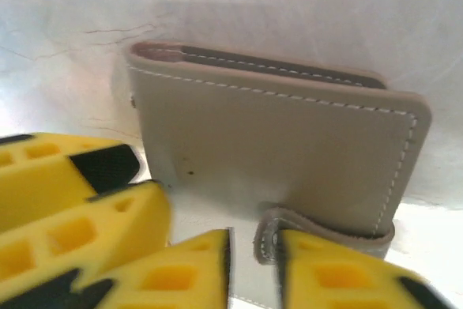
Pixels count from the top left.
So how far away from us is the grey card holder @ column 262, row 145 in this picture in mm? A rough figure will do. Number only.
82
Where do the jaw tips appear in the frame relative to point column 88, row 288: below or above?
above
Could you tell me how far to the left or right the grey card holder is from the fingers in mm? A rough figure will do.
right by 2
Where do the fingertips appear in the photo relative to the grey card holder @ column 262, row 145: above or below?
below
